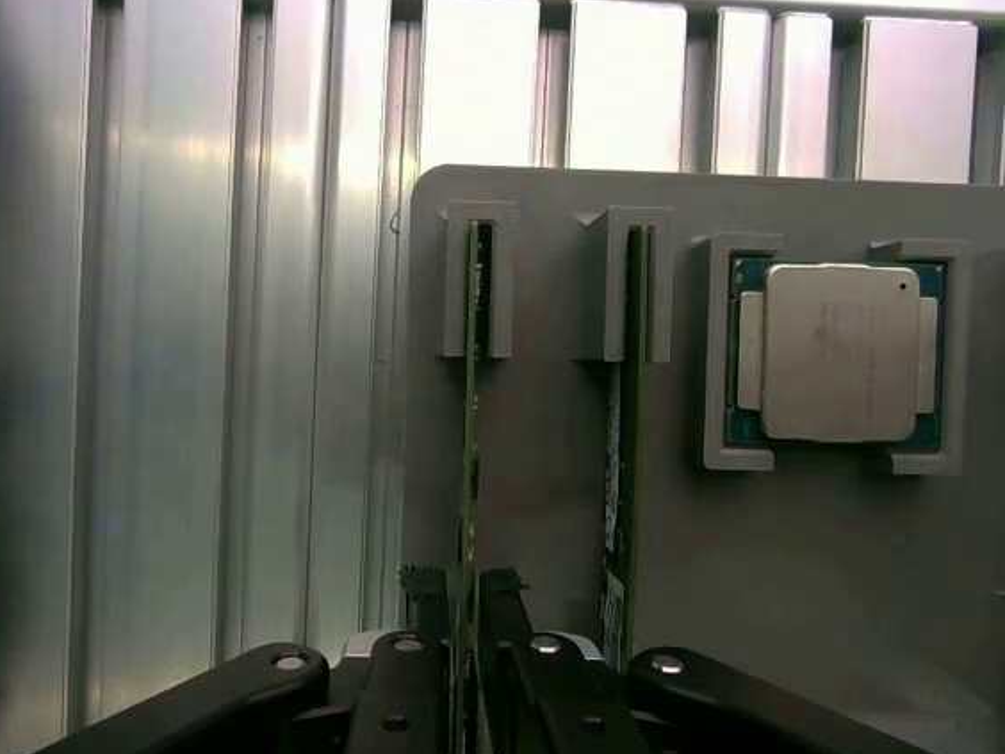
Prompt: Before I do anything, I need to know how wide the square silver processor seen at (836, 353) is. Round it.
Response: 4 centimetres

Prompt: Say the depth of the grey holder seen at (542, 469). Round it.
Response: 18 centimetres

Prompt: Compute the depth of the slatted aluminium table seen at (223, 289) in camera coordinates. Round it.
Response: 19 centimetres

